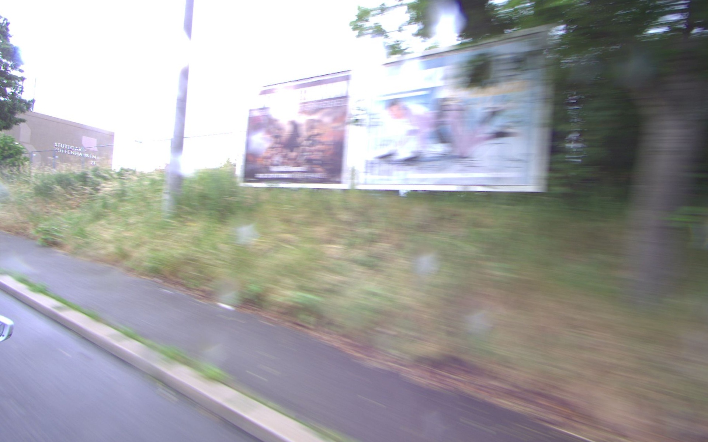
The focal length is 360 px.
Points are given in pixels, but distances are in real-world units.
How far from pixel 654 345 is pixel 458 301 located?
197 cm

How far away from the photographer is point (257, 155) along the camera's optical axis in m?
10.2

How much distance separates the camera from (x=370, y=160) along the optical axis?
8241 mm

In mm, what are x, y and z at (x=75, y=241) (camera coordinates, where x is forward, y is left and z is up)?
(8181, 6296, -221)

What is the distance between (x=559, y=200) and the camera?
6166 millimetres

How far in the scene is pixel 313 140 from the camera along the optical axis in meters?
9.10

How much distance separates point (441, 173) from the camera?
734 centimetres

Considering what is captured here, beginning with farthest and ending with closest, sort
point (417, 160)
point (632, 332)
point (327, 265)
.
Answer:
point (417, 160), point (327, 265), point (632, 332)

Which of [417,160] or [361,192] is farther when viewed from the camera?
[361,192]

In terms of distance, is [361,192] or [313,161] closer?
[361,192]

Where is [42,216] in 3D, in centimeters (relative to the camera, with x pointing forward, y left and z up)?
(1019, 878, 39)

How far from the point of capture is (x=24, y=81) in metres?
30.2

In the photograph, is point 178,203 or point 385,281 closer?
point 385,281

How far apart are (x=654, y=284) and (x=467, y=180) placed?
3552 mm

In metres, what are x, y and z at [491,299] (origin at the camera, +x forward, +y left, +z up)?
(4.73, -1.77, -0.86)

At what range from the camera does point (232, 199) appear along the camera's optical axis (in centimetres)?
806

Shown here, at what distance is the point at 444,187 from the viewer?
288 inches

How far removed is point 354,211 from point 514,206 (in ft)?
10.0

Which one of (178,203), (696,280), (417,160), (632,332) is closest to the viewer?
(632,332)

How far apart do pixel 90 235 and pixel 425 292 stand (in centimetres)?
796

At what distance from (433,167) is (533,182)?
6.30ft

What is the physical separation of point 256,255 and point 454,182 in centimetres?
401

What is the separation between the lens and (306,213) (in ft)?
24.3
